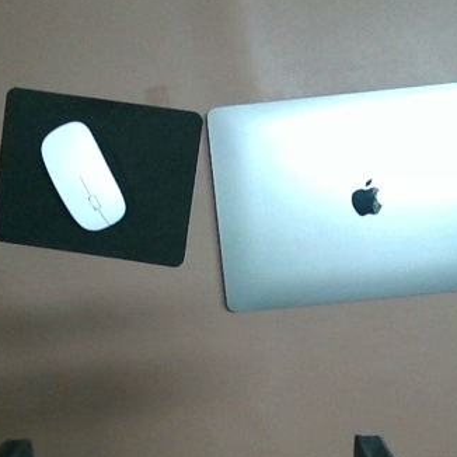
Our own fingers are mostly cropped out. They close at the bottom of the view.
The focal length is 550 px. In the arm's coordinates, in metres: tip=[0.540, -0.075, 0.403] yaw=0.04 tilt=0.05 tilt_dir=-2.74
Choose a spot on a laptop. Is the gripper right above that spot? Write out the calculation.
Laptop: pixel (374, 195)
Going straight down, the gripper lands at: (238, 264)
Error right in the picture ≈ 0.140 m
Error up in the picture ≈ 0.068 m
Picture right, in the arm's axes = (cos(yaw), sin(yaw)) = (cos(0.04), sin(0.04)) = (0.999, 0.040)
Picture up, in the arm's axes = (-sin(yaw), cos(yaw)) = (-0.040, 0.999)
Move = error right * picture right + error up * picture up = 0.140 * (0.999, 0.040) + 0.068 * (-0.040, 0.999) = (0.137, 0.074) m
New position = tip + move = (0.540, -0.075) + (0.137, 0.074) = (0.677, -0.001) m
Length of the move = sqrt(0.137^2 + 0.074^2) = 0.156 m
Lined up (within 0.02 m)? 0.156 >= 0.02, so no
